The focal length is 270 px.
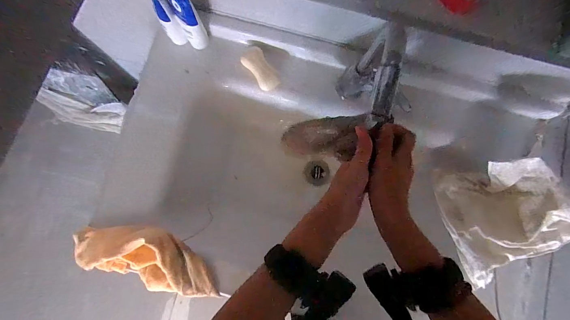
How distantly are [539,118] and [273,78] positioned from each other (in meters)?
0.56

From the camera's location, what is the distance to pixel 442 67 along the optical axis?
0.51 meters

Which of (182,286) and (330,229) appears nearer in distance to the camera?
(330,229)

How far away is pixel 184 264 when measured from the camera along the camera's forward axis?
0.48 metres

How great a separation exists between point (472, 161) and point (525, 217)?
0.14m

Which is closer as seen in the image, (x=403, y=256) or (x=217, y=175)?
(x=403, y=256)

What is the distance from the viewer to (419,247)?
30.5cm

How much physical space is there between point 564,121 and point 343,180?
51.9cm

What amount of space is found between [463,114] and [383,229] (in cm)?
37.2

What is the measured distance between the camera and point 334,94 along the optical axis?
554 mm

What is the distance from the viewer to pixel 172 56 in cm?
53.6

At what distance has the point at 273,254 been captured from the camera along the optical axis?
30.4 cm

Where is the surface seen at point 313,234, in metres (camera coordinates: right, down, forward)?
(0.033, 0.086, 0.315)

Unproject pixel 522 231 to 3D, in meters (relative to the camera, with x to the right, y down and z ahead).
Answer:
(0.401, 0.120, 0.460)

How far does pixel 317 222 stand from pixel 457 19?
251mm

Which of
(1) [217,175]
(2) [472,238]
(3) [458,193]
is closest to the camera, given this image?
(2) [472,238]

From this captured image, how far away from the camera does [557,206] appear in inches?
16.63

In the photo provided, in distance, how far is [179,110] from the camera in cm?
56.6

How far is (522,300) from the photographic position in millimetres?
510

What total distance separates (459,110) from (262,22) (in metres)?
0.43

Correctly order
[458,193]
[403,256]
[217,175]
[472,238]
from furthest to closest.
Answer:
[217,175], [458,193], [472,238], [403,256]

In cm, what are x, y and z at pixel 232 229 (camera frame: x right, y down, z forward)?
(-12.2, 16.1, 62.7)

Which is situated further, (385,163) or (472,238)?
(472,238)
